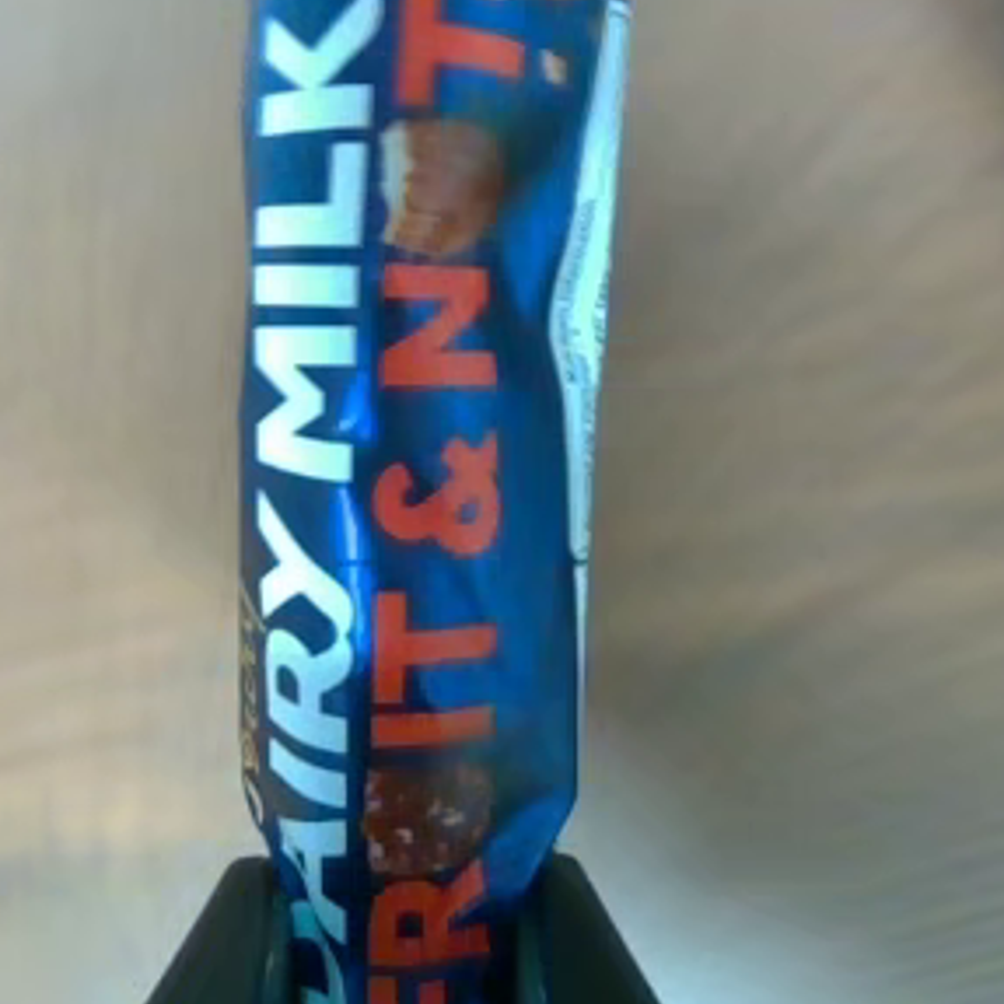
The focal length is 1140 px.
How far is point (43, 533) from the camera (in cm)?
23.9
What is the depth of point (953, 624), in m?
0.21
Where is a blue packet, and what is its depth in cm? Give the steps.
Position in the image: (435, 68)
Opposite edges: (243, 509), (586, 520)
Size in pixels = sqrt((586 - 243)^2 + (520 - 509)^2) = 343 px
Real size: about 2.3 cm
Depth = focal length * real size / size in pixels = 1140 * 2.3 / 343 = 7.6 cm
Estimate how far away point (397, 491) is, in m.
0.07
